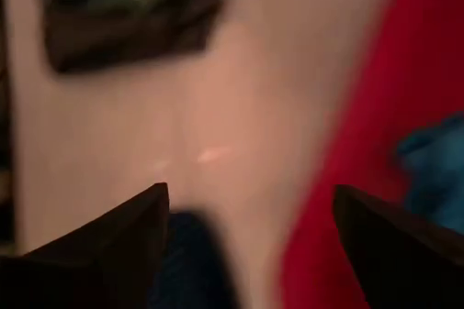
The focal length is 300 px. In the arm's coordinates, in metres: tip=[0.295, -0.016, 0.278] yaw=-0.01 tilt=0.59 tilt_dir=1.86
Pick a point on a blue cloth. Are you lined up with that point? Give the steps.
Blue cloth: pixel (450, 171)
Spot straight below the gripper: (273, 202)
Error right in the picture ≈ 0.168 m
Error up in the picture ≈ 0.028 m
Picture right, in the arm's axes = (cos(yaw), sin(yaw)) = (cos(-0.01), sin(-0.01)) = (1.000, -0.010)
Picture up, in the arm's axes = (-sin(yaw), cos(yaw)) = (0.010, 1.000)
Move = error right · picture right + error up · picture up = 0.168 · (1.000, -0.010) + 0.028 · (0.010, 1.000) = (0.168, 0.026) m
New position = tip + move = (0.295, -0.016) + (0.168, 0.026) = (0.463, 0.010) m
Length of the move = √(0.168² + 0.026²) = 0.170 m
Lined up (within 0.02 m)? 0.170 ≥ 0.02, so no
